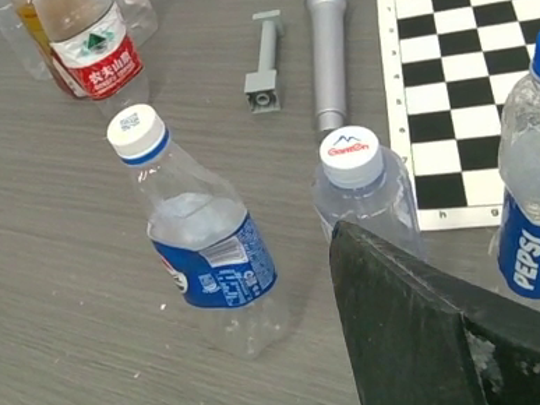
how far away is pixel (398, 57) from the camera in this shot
64 cm
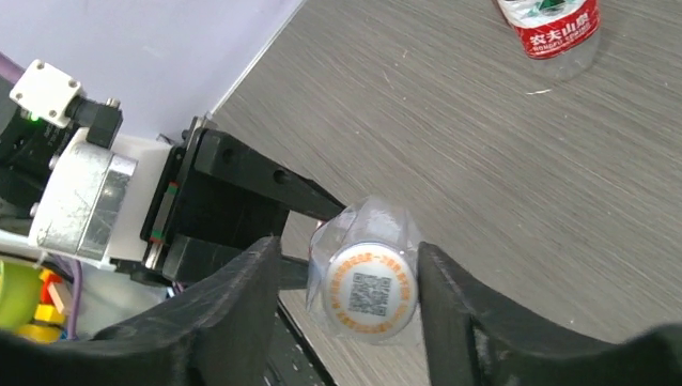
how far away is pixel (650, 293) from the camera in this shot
37 cm
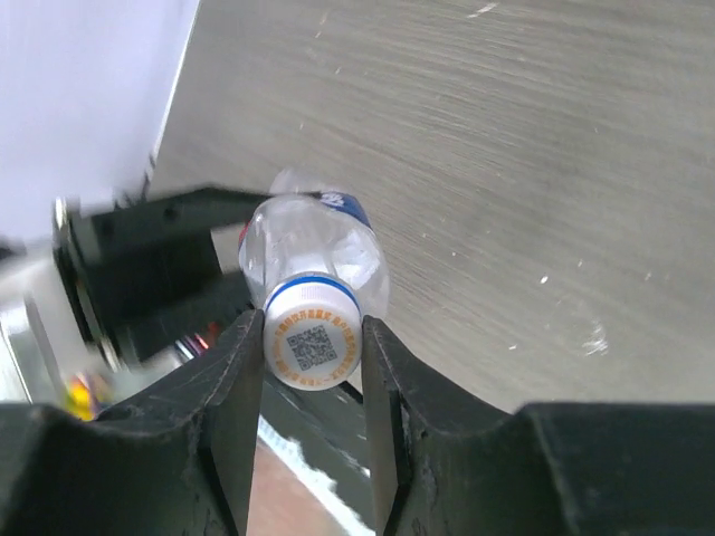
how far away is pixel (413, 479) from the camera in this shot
7 cm
